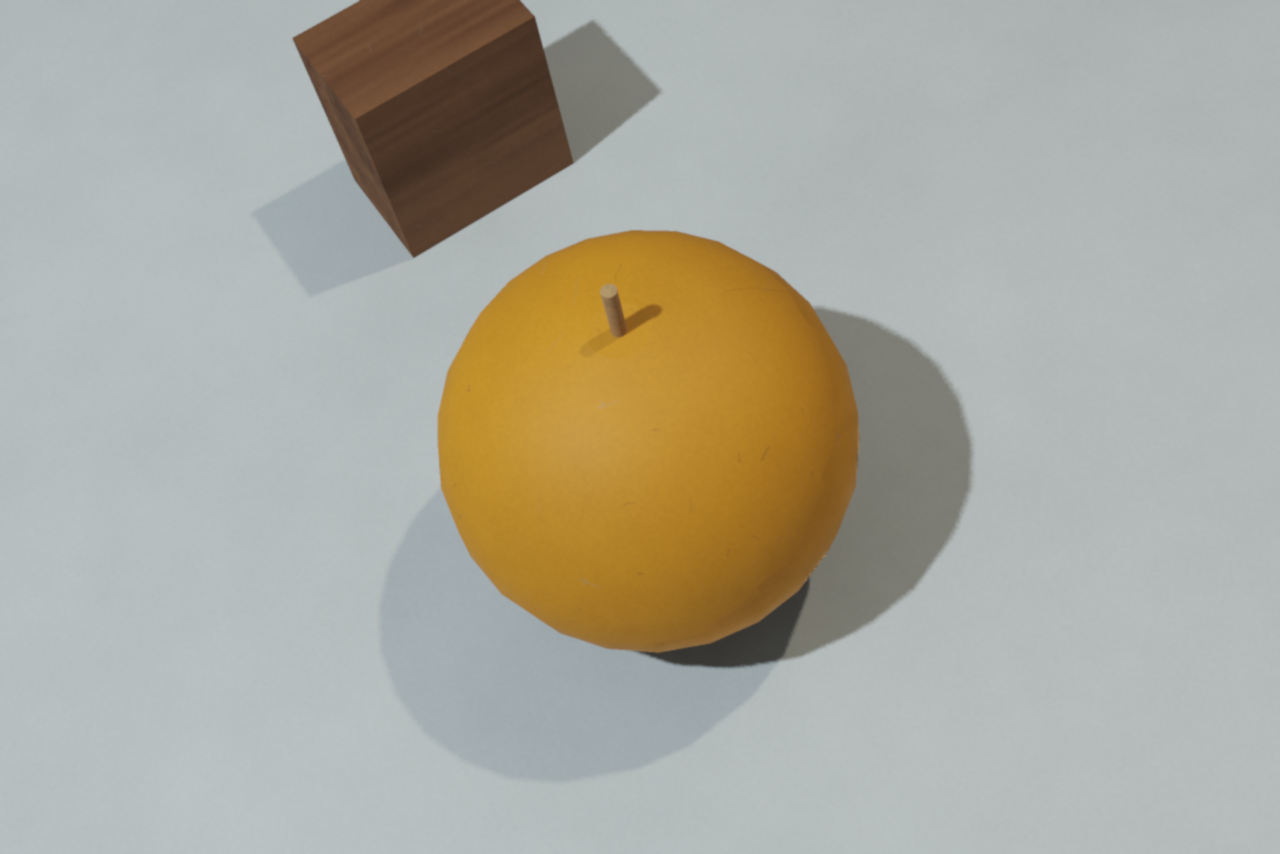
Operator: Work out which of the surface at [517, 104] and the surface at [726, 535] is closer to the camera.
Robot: The surface at [726, 535].
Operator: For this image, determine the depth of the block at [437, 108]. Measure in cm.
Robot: 32.0 cm.
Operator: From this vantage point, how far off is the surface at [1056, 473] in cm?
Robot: 30.0 cm.
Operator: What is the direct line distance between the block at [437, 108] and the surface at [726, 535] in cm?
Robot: 11.7 cm.
